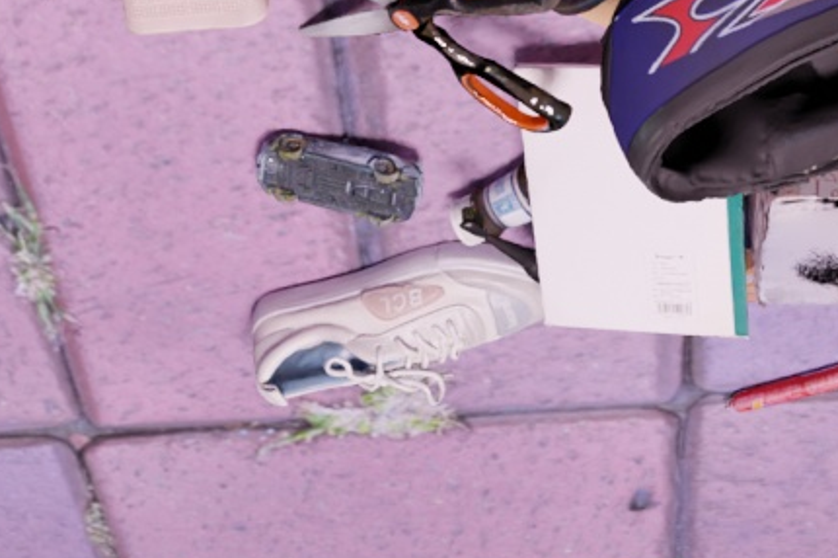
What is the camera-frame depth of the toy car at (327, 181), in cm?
128.0
